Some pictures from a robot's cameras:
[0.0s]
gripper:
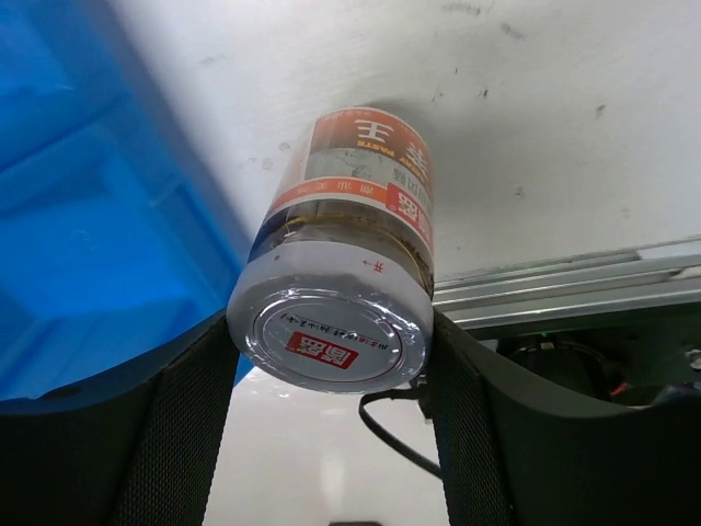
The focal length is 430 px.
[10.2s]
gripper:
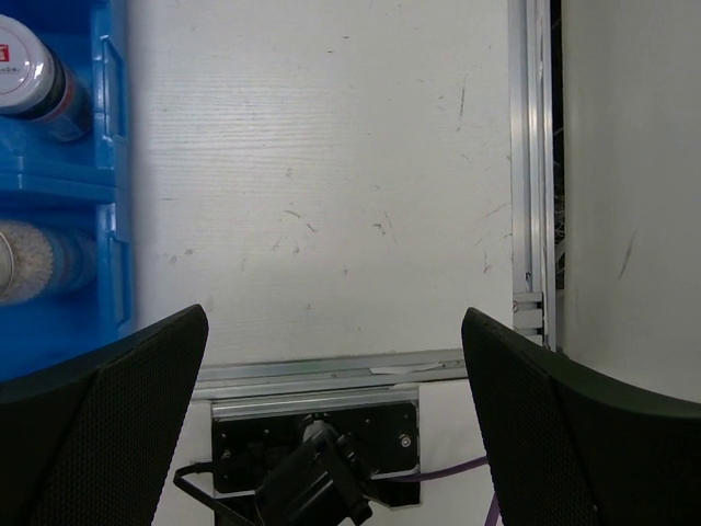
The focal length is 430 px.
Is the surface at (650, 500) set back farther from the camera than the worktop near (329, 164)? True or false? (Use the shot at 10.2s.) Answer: False
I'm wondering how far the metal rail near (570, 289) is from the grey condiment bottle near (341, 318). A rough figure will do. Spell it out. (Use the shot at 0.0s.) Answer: Twenty centimetres
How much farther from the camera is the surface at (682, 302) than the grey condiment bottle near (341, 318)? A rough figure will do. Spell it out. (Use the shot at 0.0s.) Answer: Thirteen centimetres
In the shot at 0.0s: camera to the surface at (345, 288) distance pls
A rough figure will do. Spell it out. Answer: Eleven centimetres
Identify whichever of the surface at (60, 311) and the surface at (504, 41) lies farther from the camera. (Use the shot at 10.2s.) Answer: The surface at (504, 41)
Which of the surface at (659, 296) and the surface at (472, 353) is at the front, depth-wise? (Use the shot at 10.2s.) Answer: The surface at (472, 353)
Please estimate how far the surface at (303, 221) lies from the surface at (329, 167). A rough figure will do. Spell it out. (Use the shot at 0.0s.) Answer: Three centimetres
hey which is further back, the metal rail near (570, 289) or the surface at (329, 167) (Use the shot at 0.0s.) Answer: The metal rail near (570, 289)
